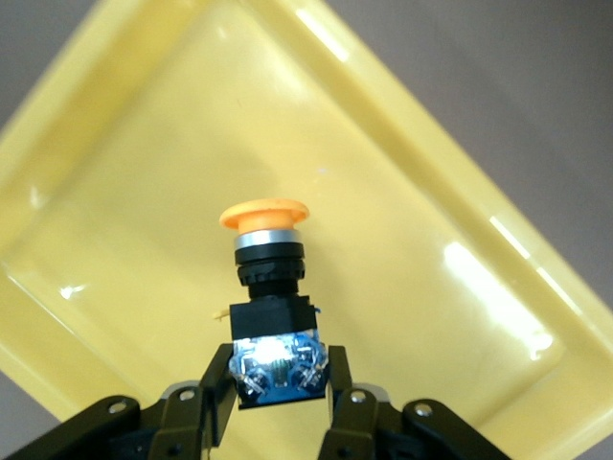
Input: Along the viewing direction, how far away is the spot at 337,439 in centimetres?
Output: 8.9 cm
Input: Does the button at 264,241 lie beyond 6.2 cm of the camera? Reply YES or NO.
Output: YES
Input: Camera-to-spot at 297,34 range in centimetres?
Output: 17.8 cm
Input: Using depth, how far is the button at 264,241 from the spot at 406,219 in centimetres?
Output: 9.5 cm
Input: What's the camera's distance to the spot at 406,219 in centimetres?
Output: 20.8 cm
Input: I want to know how far the spot at 328,354 is from the camera. (Unit: centimetres)
Output: 14.8 cm
Input: I'd like to know the distance between the spot at 253,80 and the spot at 363,316. (Unit: centimetres)
Output: 14.8 cm
Input: Tell me the distance from the viewpoint to the spot at 253,80. (Unit: centimetres)
Output: 19.8 cm
